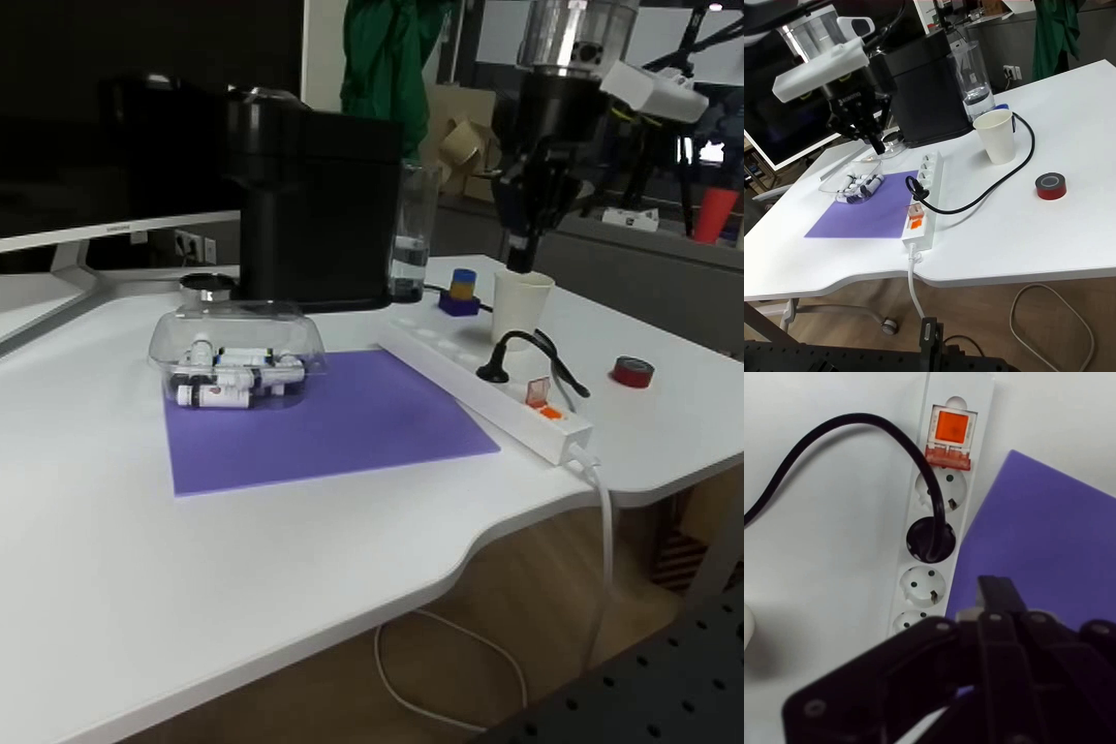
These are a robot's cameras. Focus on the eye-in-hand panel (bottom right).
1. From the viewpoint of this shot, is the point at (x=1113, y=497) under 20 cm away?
nope
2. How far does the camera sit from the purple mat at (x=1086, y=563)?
35.6 cm
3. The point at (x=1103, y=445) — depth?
32.0 cm
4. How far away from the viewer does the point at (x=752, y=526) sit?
33.9 cm
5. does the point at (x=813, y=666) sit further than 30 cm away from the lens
yep
